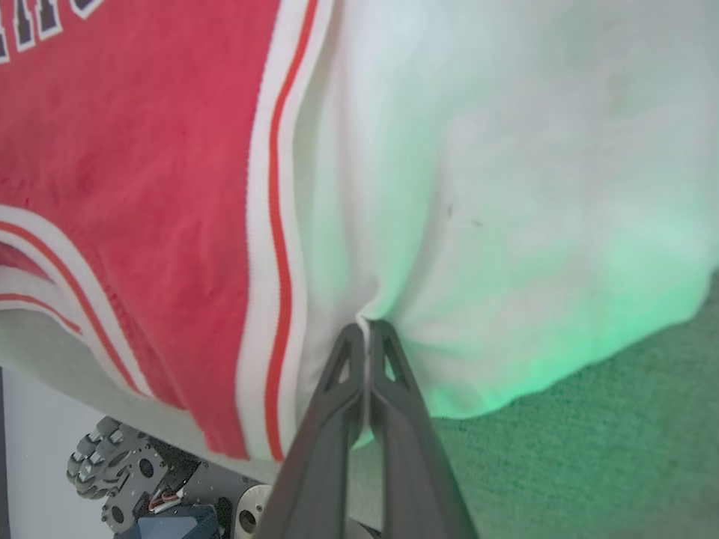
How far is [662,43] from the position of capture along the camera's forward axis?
0.066 metres

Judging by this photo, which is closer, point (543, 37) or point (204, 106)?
point (543, 37)

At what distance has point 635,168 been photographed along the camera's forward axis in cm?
7.1

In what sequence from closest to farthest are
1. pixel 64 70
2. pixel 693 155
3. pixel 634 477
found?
1. pixel 693 155
2. pixel 634 477
3. pixel 64 70

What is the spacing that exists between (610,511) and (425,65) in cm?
12.6

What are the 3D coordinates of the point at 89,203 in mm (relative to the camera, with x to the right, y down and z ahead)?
(-103, -25, 138)

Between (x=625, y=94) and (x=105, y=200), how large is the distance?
159 mm

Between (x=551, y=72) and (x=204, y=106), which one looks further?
(x=204, y=106)

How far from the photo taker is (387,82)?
3.38 inches

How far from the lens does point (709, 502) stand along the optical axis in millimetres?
91

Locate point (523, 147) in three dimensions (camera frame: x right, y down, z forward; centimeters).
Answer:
(3.6, -2.7, 8.2)

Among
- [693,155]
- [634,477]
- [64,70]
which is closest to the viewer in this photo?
[693,155]

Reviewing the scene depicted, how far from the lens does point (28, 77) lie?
14.4 centimetres

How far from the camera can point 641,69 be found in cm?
6.9

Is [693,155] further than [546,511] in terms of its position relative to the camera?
No

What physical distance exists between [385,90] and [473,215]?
36mm

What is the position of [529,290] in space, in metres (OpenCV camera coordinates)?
(0.039, 0.005, 0.086)

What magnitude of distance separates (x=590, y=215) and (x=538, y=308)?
23 mm

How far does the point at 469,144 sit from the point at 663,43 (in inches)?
1.51

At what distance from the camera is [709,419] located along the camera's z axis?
0.087 m

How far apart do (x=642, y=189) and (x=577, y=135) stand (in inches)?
0.66

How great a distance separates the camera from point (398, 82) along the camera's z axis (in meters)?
0.086

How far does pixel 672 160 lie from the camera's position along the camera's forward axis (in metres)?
0.067
